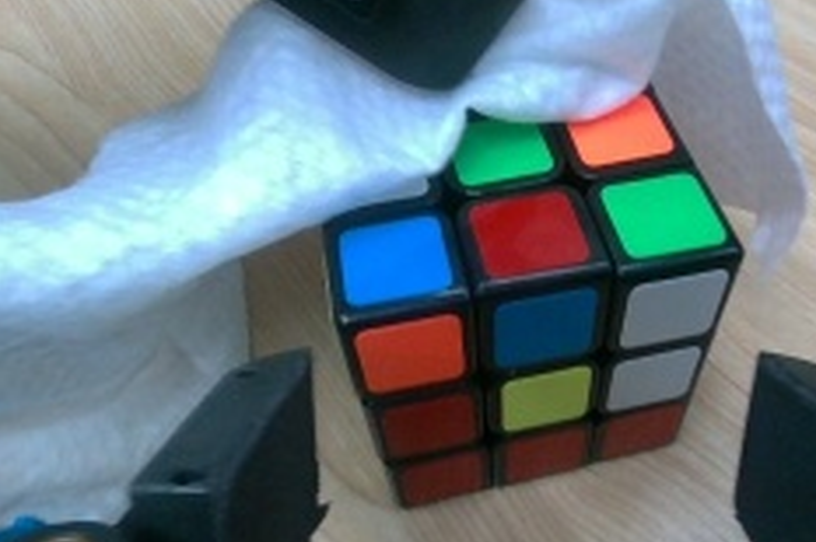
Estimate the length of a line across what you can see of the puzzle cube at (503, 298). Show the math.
Actual size ≈ 4.7 cm
Edge pixels: (344, 341), (733, 238)
Size in the image = √((733 − 344)² + (341 − 238)²) = 402 px
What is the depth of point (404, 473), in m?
0.133
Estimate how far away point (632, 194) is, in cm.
9.4
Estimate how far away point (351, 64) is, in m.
0.112
